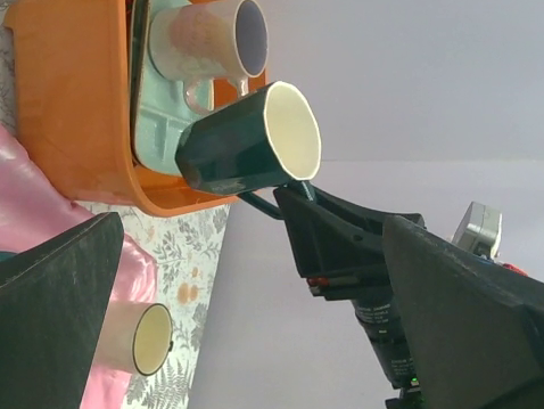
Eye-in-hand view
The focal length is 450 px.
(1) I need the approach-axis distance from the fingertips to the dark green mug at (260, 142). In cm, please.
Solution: Approximately 15.2 cm.
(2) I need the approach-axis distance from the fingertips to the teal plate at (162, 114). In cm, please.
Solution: Around 31.4 cm forward.
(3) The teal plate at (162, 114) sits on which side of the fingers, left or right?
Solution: Looks like left.
